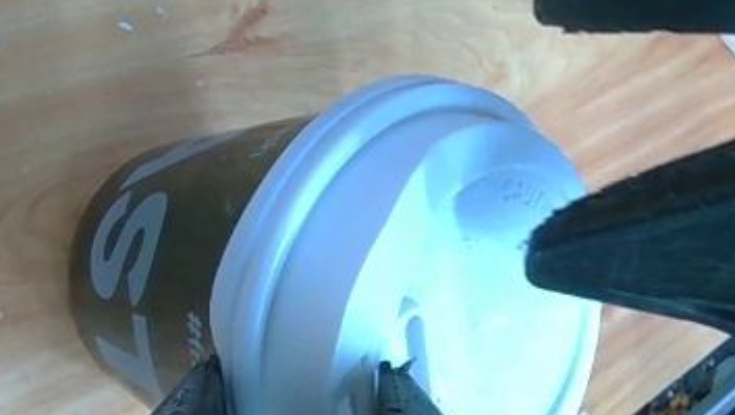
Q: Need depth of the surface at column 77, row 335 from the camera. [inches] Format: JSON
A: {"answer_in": 8.5}
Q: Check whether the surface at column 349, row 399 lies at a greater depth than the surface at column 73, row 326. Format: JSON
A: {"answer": false}
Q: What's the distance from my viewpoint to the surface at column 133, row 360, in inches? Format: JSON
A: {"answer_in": 7.3}
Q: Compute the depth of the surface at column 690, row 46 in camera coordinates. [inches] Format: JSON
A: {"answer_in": 16.4}
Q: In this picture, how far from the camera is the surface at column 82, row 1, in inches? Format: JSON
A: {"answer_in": 8.3}
